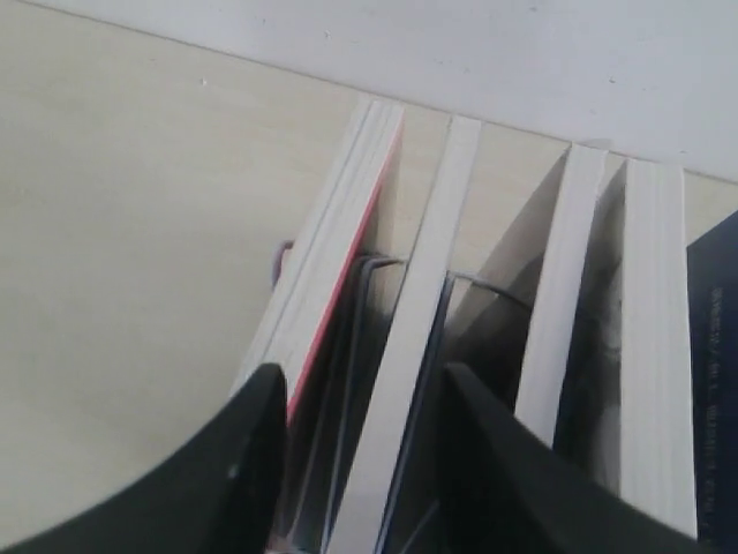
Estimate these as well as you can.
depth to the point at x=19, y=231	41.9 cm
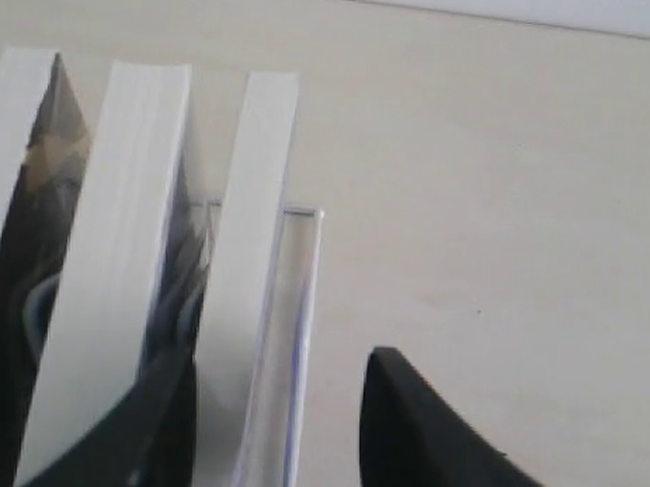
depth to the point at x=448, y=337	34.6 cm
